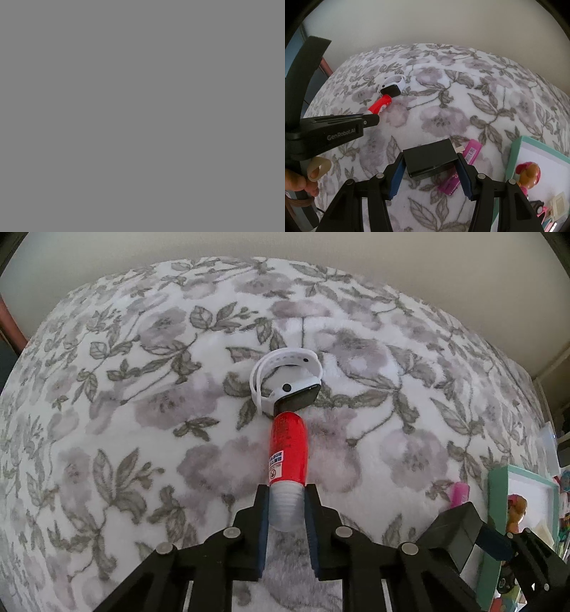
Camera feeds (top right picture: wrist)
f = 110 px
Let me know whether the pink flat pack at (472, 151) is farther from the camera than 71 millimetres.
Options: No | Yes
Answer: Yes
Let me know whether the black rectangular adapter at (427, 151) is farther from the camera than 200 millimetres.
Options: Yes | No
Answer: No
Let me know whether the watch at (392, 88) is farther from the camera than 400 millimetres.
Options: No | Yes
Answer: No
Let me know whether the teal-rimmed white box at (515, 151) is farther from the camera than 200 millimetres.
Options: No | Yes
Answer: No
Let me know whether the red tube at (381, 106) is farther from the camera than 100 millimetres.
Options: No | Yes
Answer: Yes
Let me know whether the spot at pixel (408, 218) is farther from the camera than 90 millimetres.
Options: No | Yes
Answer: Yes
